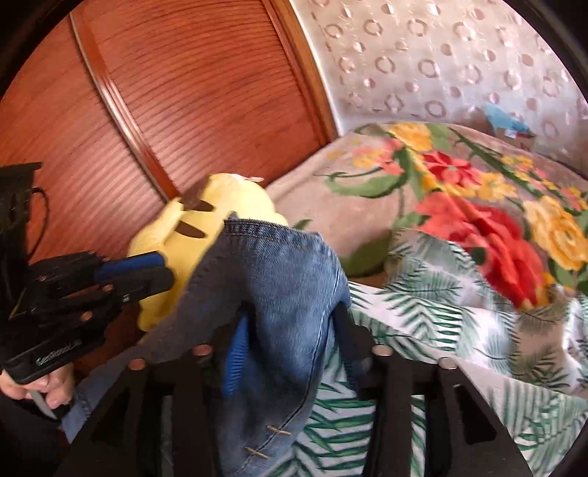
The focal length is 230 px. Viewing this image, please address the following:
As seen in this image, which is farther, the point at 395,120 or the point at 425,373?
the point at 395,120

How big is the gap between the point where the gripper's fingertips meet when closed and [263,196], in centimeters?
36.7

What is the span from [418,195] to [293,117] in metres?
0.534

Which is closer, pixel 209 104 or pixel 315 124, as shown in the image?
pixel 209 104

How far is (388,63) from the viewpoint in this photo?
1.097m

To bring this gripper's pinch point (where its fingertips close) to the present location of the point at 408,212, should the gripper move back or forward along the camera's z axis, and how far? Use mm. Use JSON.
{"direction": "forward", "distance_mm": 413}

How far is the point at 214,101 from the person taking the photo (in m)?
0.552

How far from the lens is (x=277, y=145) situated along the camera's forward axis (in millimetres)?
774

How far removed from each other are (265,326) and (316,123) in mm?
978

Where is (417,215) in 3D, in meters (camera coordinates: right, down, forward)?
(0.317, -0.101, 0.535)

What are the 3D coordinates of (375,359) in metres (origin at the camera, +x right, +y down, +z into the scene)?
(0.030, 0.037, 0.076)

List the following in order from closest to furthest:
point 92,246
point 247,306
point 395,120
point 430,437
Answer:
point 430,437 < point 247,306 < point 92,246 < point 395,120

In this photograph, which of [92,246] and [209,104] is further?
[209,104]

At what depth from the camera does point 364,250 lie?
1.628 feet

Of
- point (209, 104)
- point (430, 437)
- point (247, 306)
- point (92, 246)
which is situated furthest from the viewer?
point (209, 104)

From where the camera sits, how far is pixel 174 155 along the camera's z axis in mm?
525

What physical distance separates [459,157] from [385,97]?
40.88 inches

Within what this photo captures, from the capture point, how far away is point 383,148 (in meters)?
0.733

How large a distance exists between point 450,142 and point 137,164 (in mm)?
1026

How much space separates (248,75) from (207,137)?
266 millimetres

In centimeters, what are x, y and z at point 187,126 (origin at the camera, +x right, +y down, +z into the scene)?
(-27.7, -34.5, 52.1)

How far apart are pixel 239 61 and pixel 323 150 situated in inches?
18.46

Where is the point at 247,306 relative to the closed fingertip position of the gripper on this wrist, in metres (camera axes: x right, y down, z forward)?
(-0.021, -0.013, -0.021)

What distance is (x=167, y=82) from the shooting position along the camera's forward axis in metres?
0.425

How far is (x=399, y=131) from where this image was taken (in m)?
0.790

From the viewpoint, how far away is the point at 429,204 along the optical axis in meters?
0.545

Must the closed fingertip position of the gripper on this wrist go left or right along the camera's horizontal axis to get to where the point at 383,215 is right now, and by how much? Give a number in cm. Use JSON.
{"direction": "right", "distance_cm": 22.1}
